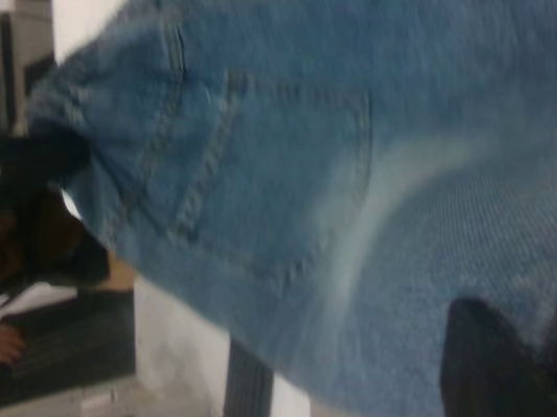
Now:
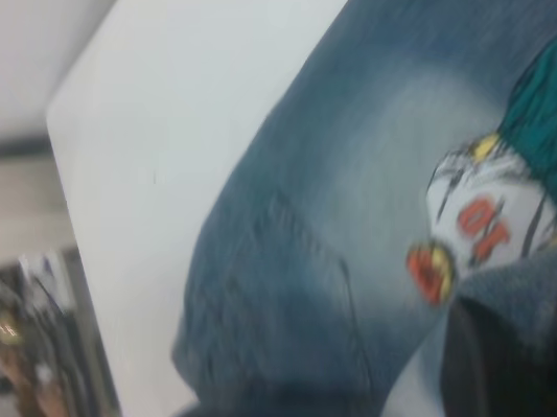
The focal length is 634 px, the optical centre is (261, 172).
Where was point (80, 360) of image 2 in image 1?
[8, 65]
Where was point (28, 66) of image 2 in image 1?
out of view
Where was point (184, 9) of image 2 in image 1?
out of view
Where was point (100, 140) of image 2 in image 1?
out of view
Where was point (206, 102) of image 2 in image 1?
out of view
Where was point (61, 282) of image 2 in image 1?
out of view
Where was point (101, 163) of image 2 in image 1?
out of view
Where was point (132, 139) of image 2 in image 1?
out of view
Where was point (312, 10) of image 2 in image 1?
out of view
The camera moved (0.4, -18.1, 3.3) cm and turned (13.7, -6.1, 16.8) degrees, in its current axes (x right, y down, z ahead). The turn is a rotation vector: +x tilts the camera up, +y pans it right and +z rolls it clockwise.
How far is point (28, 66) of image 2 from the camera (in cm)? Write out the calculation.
In image 1: out of view, so can't triangulate
Depth: about 70.8 cm
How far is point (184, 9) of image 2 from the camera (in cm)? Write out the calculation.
In image 1: out of view, so can't triangulate
Depth: about 46.5 cm
